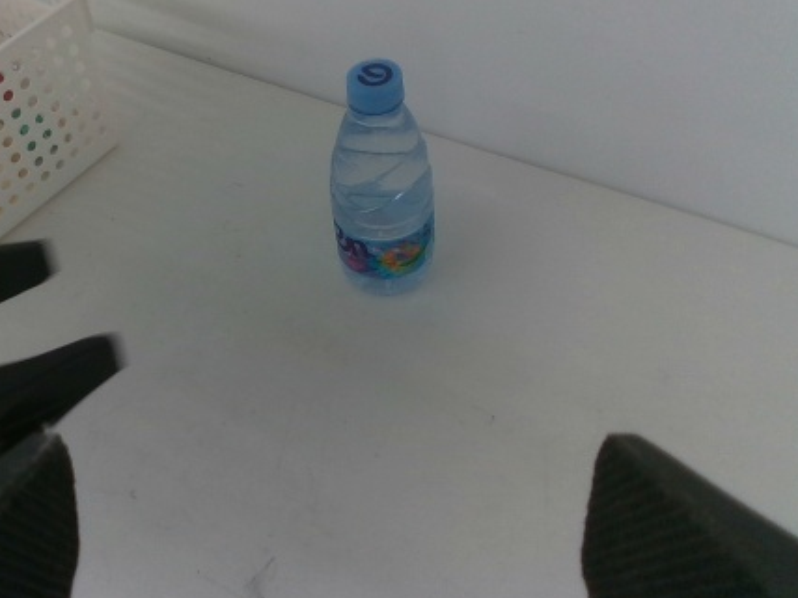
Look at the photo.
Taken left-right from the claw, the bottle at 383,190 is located 5 cm to the right.
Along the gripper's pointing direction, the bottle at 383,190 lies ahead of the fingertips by 38 cm.
